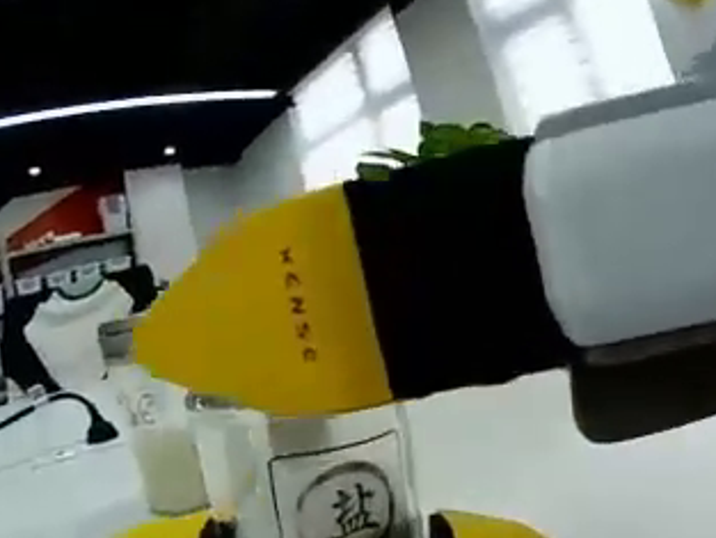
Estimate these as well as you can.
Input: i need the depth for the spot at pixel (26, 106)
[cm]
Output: 325.3
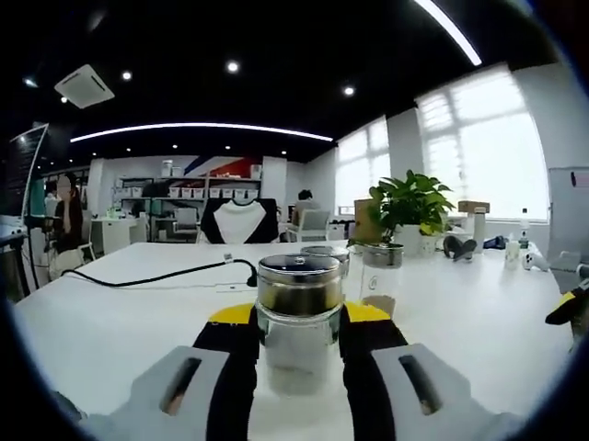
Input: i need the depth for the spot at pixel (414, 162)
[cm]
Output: 226.5
